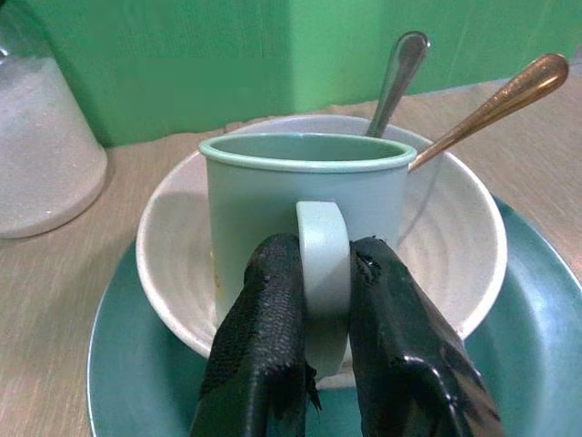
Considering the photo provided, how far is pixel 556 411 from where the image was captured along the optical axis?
0.15 meters

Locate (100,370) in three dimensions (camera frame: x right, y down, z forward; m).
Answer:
(-0.082, 0.065, 0.158)

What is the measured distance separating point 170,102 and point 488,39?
0.28 metres

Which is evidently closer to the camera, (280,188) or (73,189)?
(280,188)

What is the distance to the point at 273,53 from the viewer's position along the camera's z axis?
28.8 cm

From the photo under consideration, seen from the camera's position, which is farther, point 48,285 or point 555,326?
point 48,285

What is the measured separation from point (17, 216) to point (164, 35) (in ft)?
0.51

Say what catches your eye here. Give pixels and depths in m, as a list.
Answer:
- pale green mug (304, 182): 0.104 m
- white bowl (455, 247): 0.170 m

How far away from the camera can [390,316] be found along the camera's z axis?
0.06 meters

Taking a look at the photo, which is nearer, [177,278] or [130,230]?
[177,278]

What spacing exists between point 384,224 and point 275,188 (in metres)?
0.04

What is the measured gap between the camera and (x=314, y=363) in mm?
89

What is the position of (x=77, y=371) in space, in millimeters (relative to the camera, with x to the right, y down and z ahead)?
(-109, 78, 187)

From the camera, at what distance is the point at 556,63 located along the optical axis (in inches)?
5.34

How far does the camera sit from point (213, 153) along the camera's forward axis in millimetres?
116

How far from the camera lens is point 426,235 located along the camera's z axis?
0.18 m

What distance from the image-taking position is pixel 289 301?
0.07 meters

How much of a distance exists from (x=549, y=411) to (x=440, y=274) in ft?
0.22
